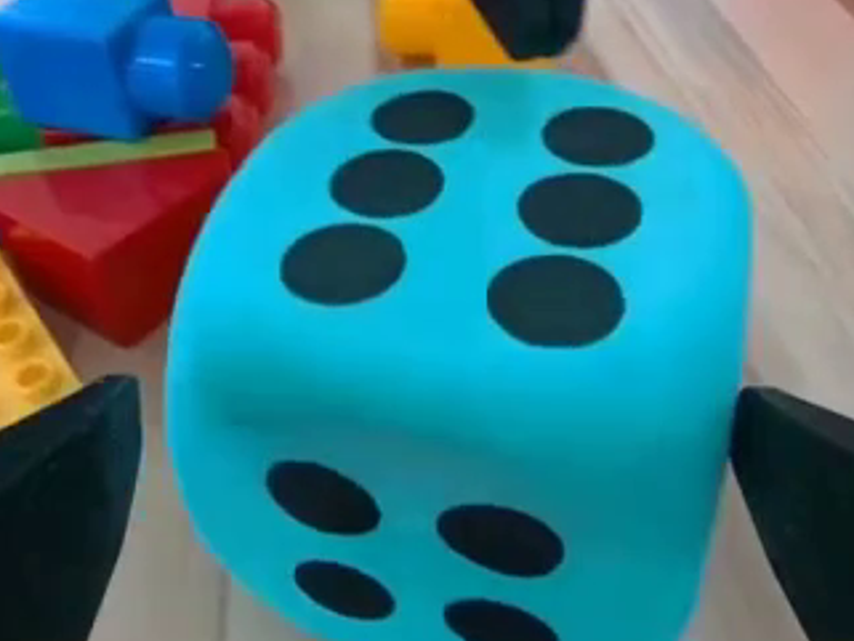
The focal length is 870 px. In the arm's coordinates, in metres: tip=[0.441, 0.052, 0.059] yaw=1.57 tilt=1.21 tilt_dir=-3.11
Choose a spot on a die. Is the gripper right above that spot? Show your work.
Die: at (456, 363)
Where the gripper would land: (444, 416)
Gap right in the image ≈ 0.002 m
Gap up in the image ≈ 0.000 m
Image right, in the arm's axes = (cos(yaw), sin(yaw)) = (cos(1.57), sin(1.57)) = (0.001, 1.000)
Image up, in the arm's axes = (-sin(yaw), cos(yaw)) = (-1.000, 0.001)
Move = gap right × image right + gap up × image up = 0.002 × (0.001, 1.000) + 0.000 × (-1.000, 0.001) = (0.000, 0.002) m
Goal = tip + move = (0.441, 0.052) + (0.000, 0.002) = (0.441, 0.054) m
Length of the move = √(0.000² + 0.002²) = 0.002 m
Lined up (within 0.02 m)? 0.002 < 0.02, so yes
